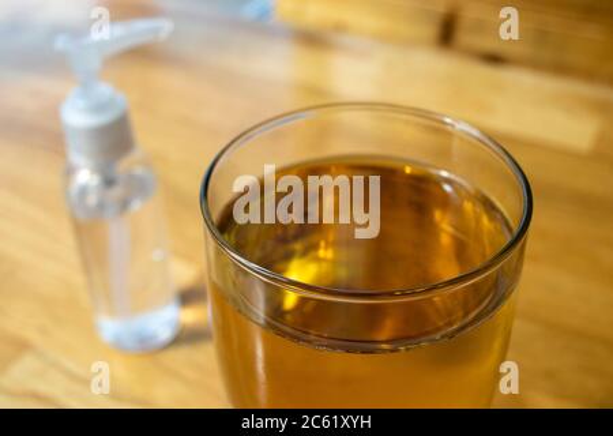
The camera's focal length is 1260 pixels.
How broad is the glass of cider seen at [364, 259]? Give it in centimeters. About 8.4 centimeters
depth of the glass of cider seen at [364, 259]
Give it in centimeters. About 35.7 centimeters
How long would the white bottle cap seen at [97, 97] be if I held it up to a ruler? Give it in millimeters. About 45 millimeters
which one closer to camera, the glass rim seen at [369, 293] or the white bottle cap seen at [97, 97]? The glass rim
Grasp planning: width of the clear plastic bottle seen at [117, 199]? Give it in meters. About 0.031 meters
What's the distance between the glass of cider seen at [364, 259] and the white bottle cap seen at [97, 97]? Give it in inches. About 3.9 inches
